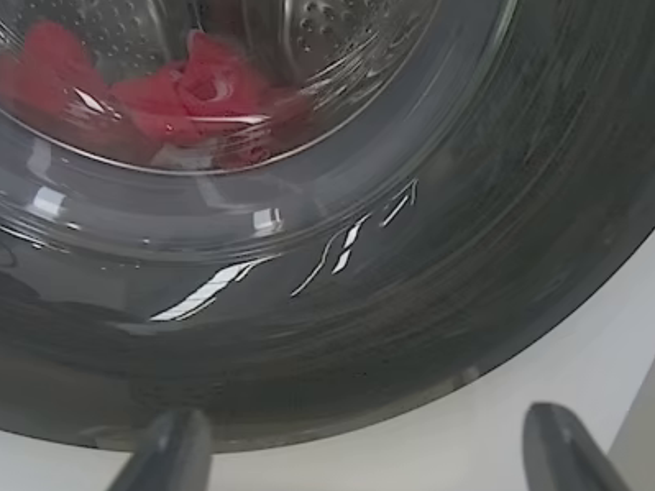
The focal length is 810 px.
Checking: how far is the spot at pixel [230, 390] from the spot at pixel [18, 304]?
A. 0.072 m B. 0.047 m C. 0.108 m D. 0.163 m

C. 0.108 m

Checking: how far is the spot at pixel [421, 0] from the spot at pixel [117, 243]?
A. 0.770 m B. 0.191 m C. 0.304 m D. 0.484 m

B. 0.191 m

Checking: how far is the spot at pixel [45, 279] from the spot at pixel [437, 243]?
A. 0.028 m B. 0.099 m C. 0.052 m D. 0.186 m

D. 0.186 m

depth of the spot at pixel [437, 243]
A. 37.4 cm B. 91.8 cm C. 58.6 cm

A. 37.4 cm

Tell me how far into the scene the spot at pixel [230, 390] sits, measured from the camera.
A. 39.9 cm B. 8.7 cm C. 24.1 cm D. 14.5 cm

A. 39.9 cm

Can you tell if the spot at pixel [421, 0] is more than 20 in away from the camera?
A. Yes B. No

B. No

